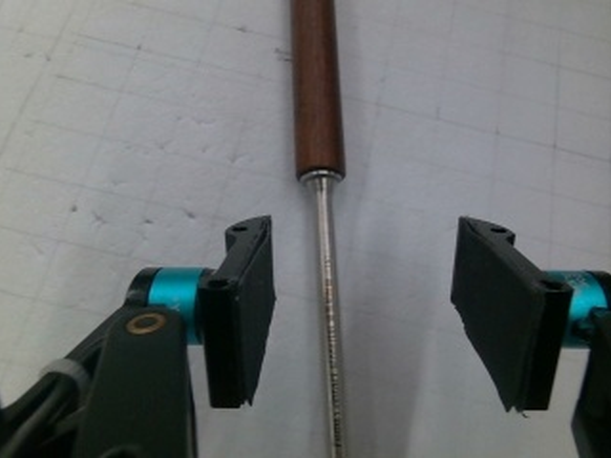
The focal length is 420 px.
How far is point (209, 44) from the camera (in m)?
0.16
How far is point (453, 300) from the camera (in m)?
0.11
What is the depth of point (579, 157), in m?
0.17
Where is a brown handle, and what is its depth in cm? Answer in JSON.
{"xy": [317, 100], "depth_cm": 14.4}
